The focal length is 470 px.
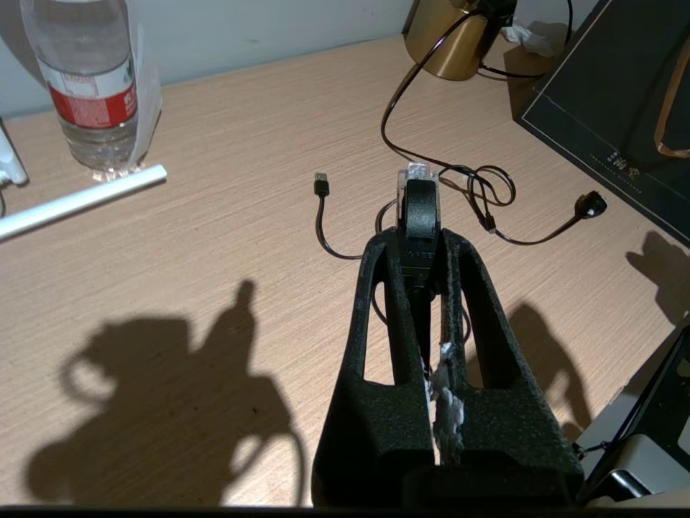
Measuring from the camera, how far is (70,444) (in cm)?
35.7

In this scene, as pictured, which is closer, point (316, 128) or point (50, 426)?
point (50, 426)

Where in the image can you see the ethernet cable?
[420, 205]

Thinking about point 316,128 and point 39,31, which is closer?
point 39,31

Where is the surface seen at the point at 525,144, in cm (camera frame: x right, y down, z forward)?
(26.9, -17.0, 67.0)

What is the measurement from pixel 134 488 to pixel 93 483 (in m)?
0.03

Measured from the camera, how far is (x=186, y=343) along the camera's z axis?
411 mm

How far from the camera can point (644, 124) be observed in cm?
56.0

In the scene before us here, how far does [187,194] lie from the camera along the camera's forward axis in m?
0.48

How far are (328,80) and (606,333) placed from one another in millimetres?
475

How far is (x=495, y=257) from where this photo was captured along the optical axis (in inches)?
21.33

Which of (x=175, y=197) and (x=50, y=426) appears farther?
(x=175, y=197)

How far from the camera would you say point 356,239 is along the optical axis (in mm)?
503

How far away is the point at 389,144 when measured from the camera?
1.931 ft

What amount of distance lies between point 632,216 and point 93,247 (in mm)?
688

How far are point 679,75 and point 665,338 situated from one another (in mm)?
313

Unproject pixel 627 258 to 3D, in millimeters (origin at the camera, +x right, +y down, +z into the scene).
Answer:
(387, -1, 602)

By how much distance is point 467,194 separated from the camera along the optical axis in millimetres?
583
